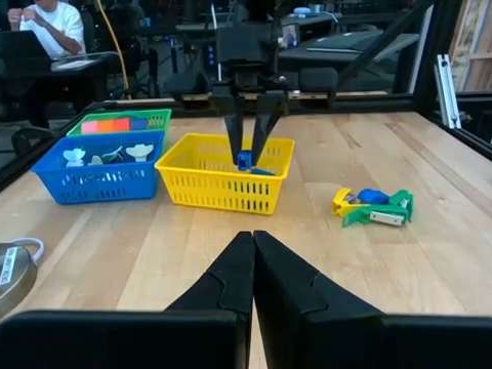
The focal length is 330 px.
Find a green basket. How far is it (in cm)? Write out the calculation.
Location: (157, 116)
Endpoints: (78, 122), (169, 121)
Apparent size = √((169 - 78)² + (122 - 121)²) = 91 px
True size ≈ 15.0 cm
Distance from the camera = focal length × true size / apparent size = 330 × 15.0 / 91 = 54.4 cm
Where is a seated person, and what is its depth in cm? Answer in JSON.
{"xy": [52, 25], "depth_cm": 209.9}
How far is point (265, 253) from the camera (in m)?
0.09
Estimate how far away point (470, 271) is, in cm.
28.8
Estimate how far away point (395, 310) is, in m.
0.26
